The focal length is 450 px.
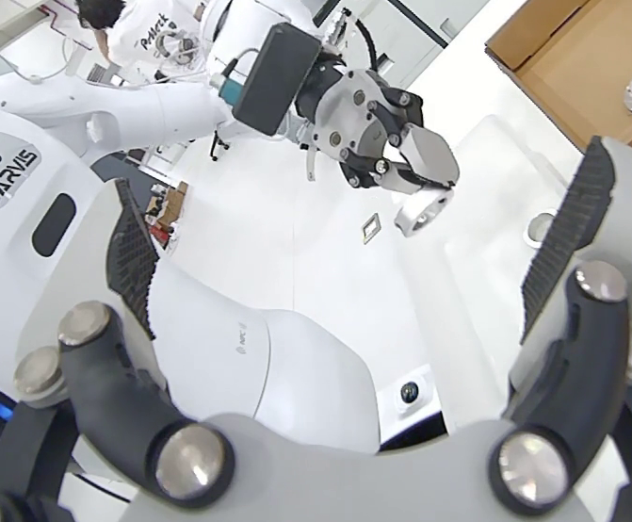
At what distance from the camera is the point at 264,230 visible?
3216 mm

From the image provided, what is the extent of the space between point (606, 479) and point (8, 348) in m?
0.46

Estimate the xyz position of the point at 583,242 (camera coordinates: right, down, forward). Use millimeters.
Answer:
(51, -3, 83)

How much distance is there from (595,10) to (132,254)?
2.255 feet

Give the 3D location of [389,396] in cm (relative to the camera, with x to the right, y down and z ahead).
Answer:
(16.4, 31.0, 113.9)

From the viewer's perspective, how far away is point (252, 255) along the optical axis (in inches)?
124.85

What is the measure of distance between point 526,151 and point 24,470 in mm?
592

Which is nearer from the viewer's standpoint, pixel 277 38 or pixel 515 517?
pixel 515 517

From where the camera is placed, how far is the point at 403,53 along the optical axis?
992 mm

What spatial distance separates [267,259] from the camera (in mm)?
2975

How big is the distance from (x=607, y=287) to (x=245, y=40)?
39.7 cm

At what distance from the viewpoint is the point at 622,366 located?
0.215 ft

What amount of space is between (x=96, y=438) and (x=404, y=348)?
1.62 m

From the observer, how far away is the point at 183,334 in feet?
1.61

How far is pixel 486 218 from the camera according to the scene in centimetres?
57.4

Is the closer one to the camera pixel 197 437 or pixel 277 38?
pixel 197 437

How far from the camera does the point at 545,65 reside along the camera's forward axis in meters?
0.57

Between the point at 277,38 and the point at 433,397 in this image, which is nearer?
the point at 277,38

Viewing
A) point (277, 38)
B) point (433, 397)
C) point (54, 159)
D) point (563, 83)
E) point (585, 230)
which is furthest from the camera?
point (433, 397)

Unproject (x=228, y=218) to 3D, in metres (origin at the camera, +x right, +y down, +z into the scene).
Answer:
(-0.771, -0.374, 3.927)

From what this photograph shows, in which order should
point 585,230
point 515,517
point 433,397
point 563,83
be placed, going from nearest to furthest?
point 515,517 < point 585,230 < point 563,83 < point 433,397

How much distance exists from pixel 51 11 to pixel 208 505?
688.8 centimetres

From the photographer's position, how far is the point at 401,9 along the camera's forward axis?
919mm
